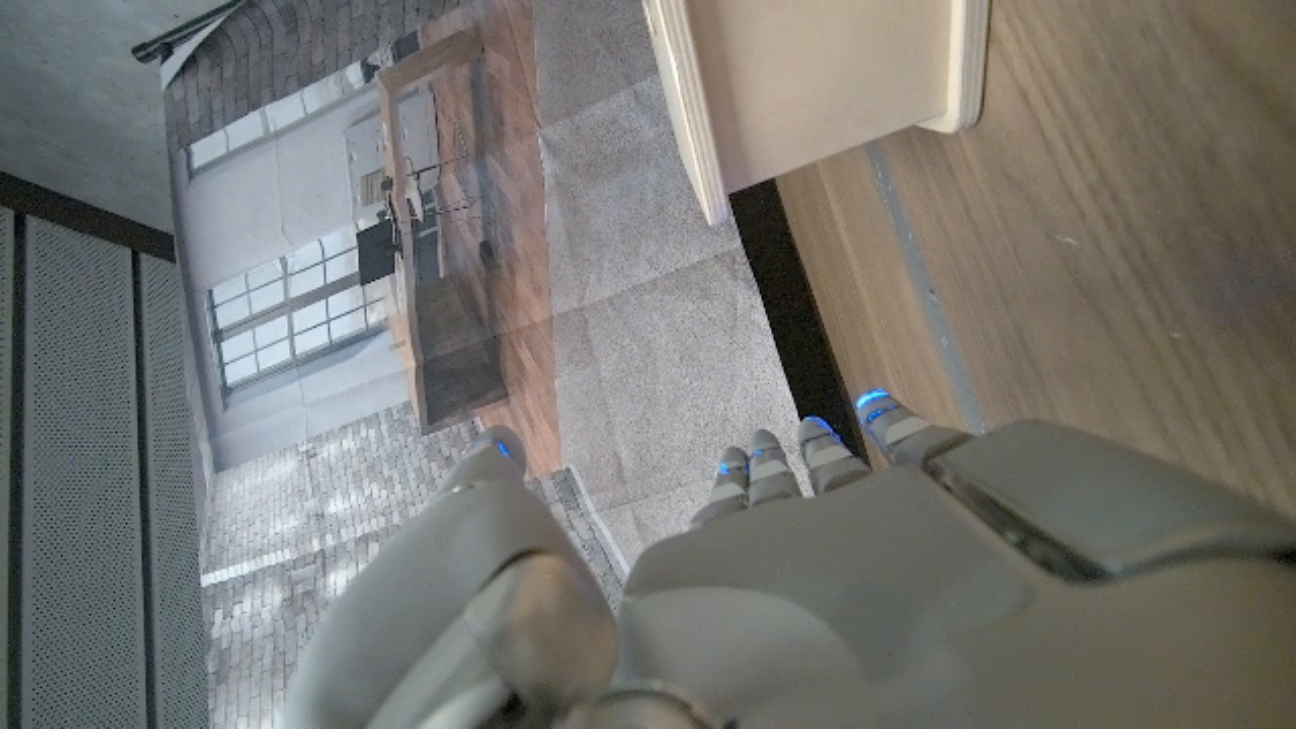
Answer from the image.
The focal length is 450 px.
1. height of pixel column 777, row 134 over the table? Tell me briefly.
Its height is 76 millimetres.
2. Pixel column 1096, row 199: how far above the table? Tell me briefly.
Its height is 0 millimetres.
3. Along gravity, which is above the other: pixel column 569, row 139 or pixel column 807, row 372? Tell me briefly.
It's pixel column 569, row 139.
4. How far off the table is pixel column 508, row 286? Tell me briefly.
Its height is 343 millimetres.
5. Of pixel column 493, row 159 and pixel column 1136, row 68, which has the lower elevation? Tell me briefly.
It's pixel column 1136, row 68.
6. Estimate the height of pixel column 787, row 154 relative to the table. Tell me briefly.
It's 73 millimetres up.
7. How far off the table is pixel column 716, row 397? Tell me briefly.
It's 133 millimetres up.
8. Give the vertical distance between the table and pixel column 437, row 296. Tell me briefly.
It's 441 millimetres up.
